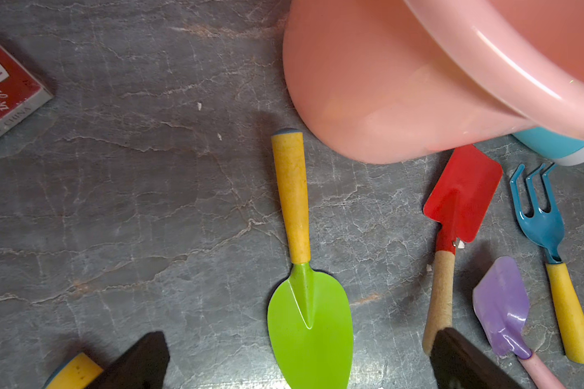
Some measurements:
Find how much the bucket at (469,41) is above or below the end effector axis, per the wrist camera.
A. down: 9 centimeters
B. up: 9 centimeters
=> B.
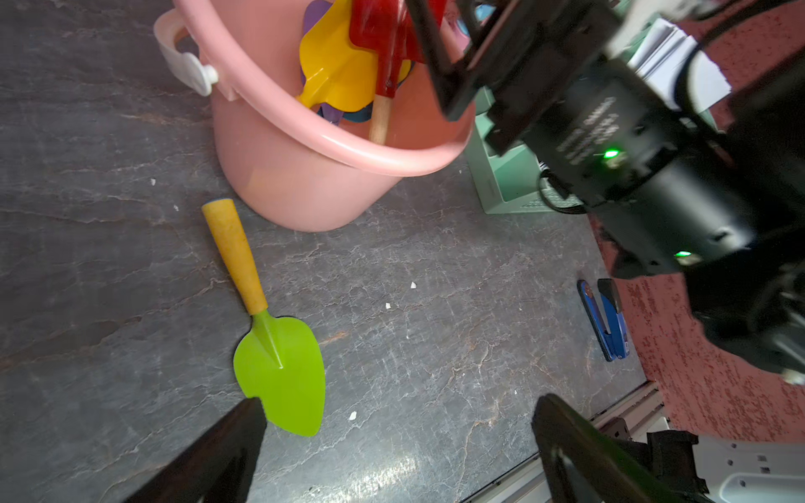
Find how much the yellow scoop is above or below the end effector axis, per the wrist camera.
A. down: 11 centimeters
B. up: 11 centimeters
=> B.
